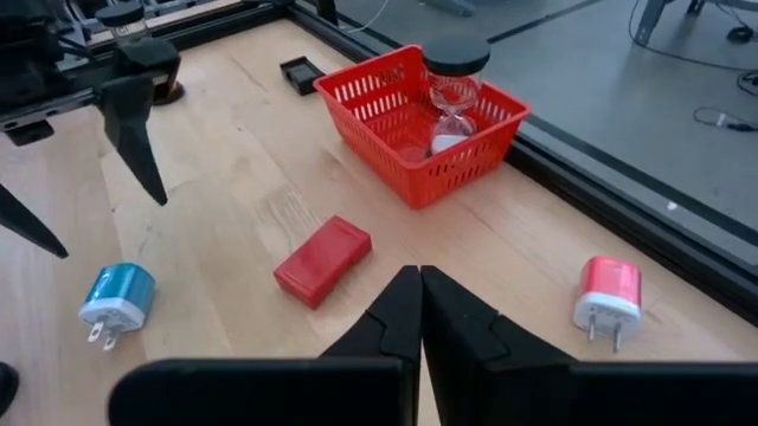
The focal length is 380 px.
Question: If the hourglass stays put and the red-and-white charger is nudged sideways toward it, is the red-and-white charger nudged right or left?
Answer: Left.

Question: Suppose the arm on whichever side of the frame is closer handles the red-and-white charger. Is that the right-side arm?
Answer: Yes.

